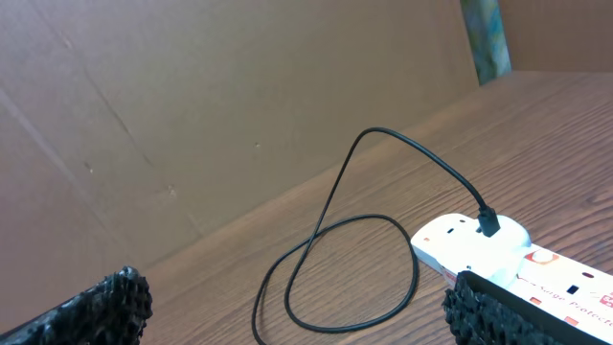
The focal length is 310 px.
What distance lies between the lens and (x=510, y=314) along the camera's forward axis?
2.76 inches

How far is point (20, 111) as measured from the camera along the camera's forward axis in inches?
20.75

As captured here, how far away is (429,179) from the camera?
455mm

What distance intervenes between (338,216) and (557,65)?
1.603 ft

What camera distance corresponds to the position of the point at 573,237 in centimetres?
27.7

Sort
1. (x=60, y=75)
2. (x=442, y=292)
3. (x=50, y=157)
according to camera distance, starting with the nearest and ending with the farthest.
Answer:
(x=442, y=292)
(x=60, y=75)
(x=50, y=157)

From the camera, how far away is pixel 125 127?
56.3 cm

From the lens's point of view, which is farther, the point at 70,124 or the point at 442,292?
the point at 70,124

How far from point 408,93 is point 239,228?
43.4cm

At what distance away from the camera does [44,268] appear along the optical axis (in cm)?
61.0

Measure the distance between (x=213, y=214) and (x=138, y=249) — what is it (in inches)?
6.65

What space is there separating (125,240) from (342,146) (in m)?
0.479

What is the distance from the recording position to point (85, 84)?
1.746 ft

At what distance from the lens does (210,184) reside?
2.033 feet

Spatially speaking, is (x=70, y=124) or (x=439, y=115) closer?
(x=70, y=124)

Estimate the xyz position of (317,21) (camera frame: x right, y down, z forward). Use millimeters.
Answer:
(26, -273, 564)

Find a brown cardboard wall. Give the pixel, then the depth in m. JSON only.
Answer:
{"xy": [192, 115], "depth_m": 0.576}

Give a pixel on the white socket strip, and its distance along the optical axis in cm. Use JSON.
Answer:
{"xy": [469, 243], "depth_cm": 25.5}

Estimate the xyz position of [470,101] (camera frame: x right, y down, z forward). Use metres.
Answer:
(0.335, -0.140, 0.618)
